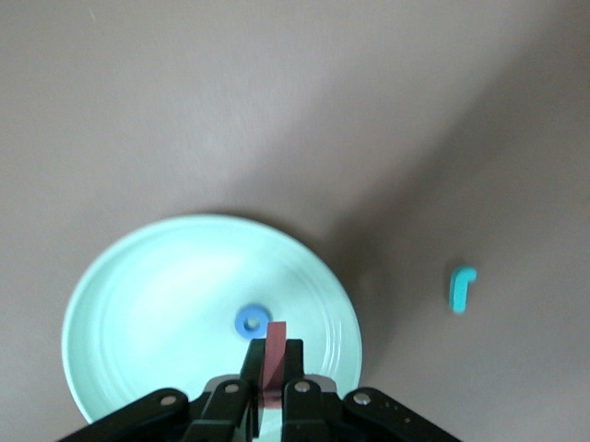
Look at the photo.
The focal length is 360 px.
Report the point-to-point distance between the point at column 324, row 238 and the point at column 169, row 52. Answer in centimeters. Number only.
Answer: 15.5
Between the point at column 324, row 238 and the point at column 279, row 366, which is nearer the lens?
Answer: point at column 279, row 366
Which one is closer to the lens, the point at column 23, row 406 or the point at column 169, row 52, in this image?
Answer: point at column 169, row 52
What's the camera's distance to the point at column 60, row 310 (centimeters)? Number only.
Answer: 25.3
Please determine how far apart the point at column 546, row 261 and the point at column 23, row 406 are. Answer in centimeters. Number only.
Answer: 40.3
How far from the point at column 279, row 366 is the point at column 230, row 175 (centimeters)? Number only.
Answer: 13.5
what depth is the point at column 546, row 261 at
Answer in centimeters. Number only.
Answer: 25.8
